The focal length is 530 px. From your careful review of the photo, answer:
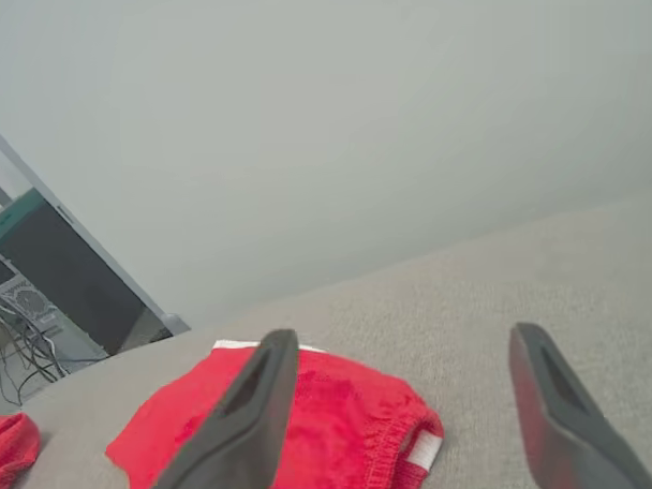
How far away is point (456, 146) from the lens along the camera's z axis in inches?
26.07

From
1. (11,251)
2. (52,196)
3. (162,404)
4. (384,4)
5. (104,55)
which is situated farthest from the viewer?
(11,251)

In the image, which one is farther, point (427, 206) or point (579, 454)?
point (427, 206)

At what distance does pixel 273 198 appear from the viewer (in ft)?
2.595

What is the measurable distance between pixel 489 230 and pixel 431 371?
43.3cm

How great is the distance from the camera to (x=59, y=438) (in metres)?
0.540

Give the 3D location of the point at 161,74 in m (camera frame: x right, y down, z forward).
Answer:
(-0.208, -0.218, 0.714)

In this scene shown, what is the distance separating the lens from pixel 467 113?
63.5 centimetres

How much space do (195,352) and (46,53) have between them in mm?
469

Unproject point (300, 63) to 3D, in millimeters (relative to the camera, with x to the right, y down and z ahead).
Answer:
(-29, -220, 657)

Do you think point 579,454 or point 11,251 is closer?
point 579,454

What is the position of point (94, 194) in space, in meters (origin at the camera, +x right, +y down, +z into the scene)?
(-0.356, -0.078, 0.878)

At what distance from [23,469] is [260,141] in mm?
452

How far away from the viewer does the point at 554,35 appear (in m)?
0.556

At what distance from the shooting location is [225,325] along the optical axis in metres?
0.562

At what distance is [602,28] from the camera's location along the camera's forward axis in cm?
53.7

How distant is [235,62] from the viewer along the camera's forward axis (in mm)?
678

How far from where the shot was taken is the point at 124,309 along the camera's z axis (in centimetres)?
148.0

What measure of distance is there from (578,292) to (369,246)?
484mm

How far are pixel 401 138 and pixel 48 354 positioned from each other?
107.1cm

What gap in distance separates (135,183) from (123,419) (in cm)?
43.4

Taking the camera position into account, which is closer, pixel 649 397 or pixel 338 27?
pixel 649 397

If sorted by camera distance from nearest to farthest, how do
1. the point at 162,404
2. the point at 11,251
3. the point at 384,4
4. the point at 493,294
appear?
the point at 493,294, the point at 162,404, the point at 384,4, the point at 11,251
